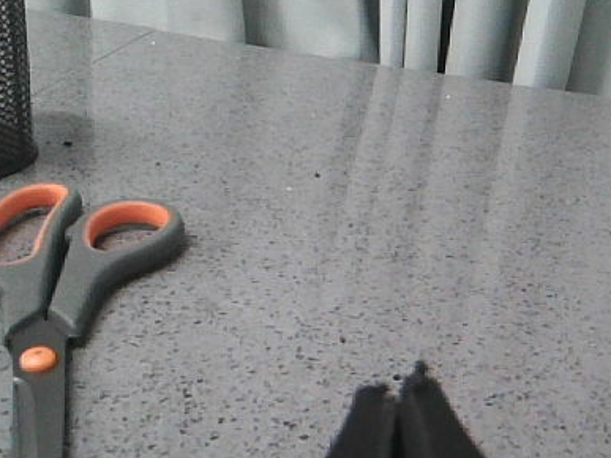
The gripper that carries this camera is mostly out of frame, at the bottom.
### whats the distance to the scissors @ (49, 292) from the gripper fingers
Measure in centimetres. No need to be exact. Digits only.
19

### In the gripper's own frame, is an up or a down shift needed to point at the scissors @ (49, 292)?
down

